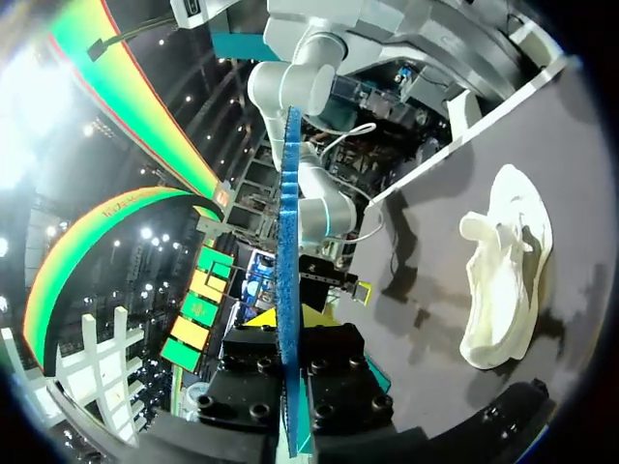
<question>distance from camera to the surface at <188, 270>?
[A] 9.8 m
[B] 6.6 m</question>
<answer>B</answer>
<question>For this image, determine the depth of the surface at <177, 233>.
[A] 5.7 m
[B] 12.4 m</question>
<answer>A</answer>
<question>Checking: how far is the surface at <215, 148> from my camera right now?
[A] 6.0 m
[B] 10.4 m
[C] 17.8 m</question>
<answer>A</answer>
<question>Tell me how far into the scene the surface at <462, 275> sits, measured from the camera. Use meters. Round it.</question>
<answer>0.3 m</answer>
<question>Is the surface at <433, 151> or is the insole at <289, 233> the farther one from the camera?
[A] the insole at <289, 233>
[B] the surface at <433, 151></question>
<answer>B</answer>
